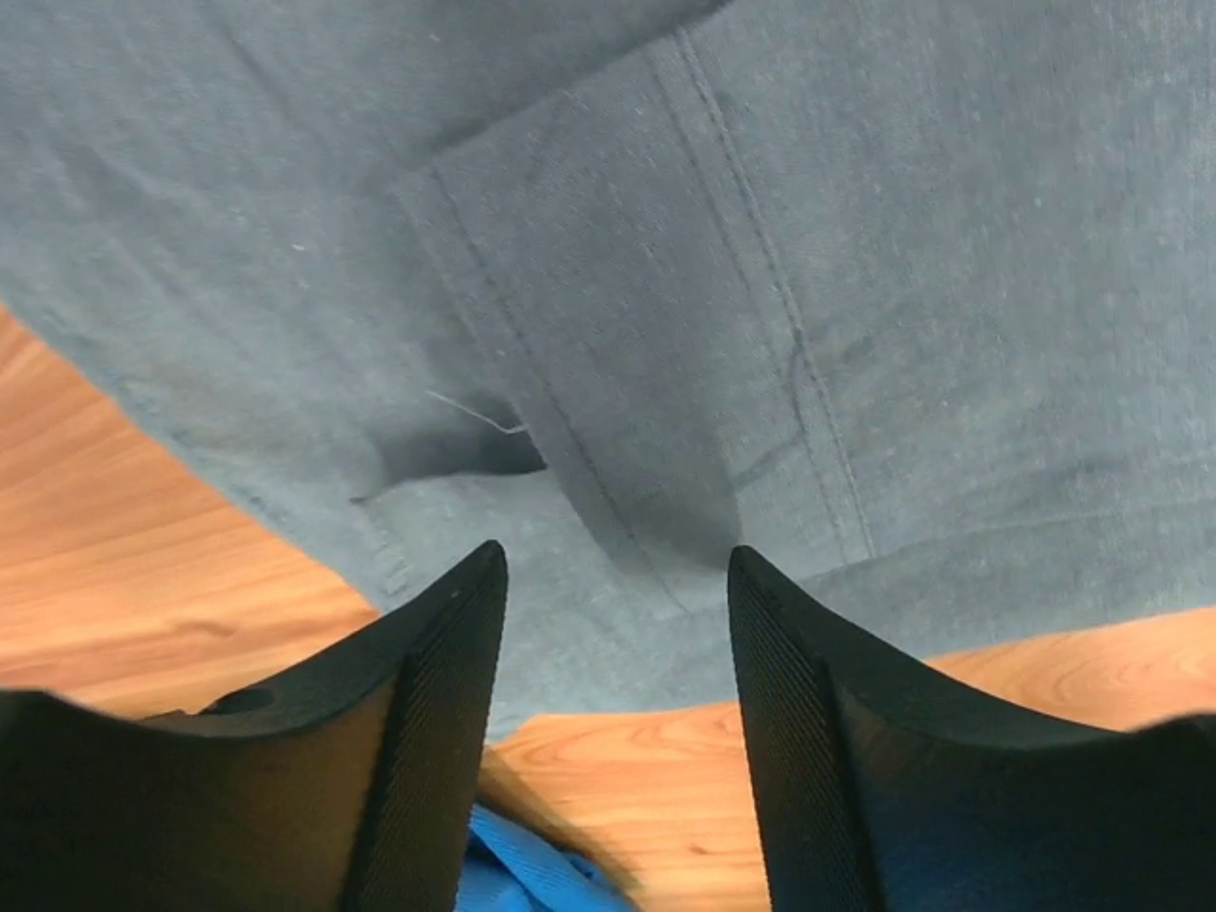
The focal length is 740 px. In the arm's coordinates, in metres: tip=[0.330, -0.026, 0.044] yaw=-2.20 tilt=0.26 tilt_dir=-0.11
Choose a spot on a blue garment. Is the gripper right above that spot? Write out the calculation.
Blue garment: at (517, 873)
Where the gripper would land: (627, 504)
Offset right in the image ≈ -0.037 m
Offset up in the image ≈ -0.170 m
Image right, in the arm's axes = (cos(yaw), sin(yaw)) = (cos(-2.20), sin(-2.20)) = (-0.589, -0.808)
Image up, in the arm's axes = (-sin(yaw), cos(yaw)) = (0.808, -0.589)
Move = offset right × image right + offset up × image up = -0.037 × (-0.589, -0.808) + (-0.170) × (0.808, -0.589) = (-0.116, 0.130) m
Goal = tip + move = (0.330, -0.026) + (-0.116, 0.130) = (0.214, 0.104) m
Distance to move = √((-0.116)² + 0.130²) = 0.174 m
Lined up (within 0.02 m)? 0.174 ≥ 0.02, so no
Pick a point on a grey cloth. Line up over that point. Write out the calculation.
Grey cloth: at (833, 285)
Where the gripper would land: (627, 504)
Offset right in the image ≈ 0.035 m
Offset up in the image ≈ 0.052 m
Image right, in the arm's axes = (cos(yaw), sin(yaw)) = (cos(-2.20), sin(-2.20)) = (-0.589, -0.808)
Image up, in the arm's axes = (-sin(yaw), cos(yaw)) = (0.808, -0.589)
Move = offset right × image right + offset up × image up = 0.035 × (-0.589, -0.808) + 0.052 × (0.808, -0.589) = (0.021, -0.059) m
Goal = tip + move = (0.330, -0.026) + (0.021, -0.059) = (0.351, -0.085) m
Distance to move = √(0.021² + (-0.059)²) = 0.063 m
Lined up before the move (within 0.02 m)? 0.063 ≥ 0.02, so no
